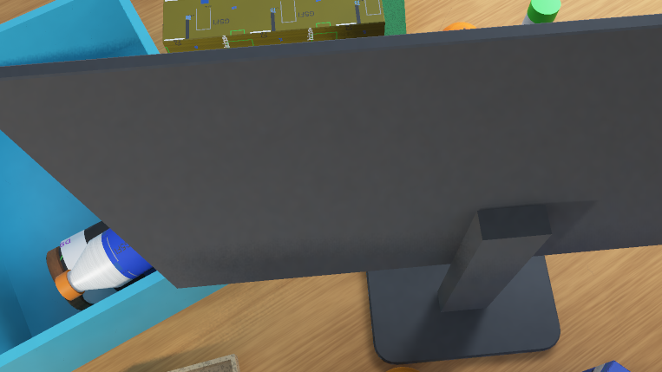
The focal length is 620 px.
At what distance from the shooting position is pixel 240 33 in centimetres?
56.5

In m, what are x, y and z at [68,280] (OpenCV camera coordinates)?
(-0.273, 0.099, 0.654)

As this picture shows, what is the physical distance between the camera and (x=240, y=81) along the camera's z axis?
0.986 feet

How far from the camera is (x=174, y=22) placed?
572 millimetres

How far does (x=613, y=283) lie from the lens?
29.16 inches

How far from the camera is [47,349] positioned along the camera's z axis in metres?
0.638

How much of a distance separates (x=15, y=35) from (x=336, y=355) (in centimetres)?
56.2

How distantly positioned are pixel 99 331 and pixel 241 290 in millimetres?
166

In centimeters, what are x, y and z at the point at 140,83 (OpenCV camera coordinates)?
(-9.0, -4.8, 29.7)

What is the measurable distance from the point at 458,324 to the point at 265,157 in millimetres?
430

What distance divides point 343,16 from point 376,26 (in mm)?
32

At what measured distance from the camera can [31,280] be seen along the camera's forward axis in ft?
2.529

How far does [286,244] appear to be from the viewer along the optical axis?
21.05 inches

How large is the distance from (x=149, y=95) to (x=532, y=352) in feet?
1.875

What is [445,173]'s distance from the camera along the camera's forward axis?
42.1cm

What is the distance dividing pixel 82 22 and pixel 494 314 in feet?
2.112

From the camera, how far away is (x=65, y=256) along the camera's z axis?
0.692 m

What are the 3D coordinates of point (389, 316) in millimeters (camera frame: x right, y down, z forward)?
(70, 155, 727)
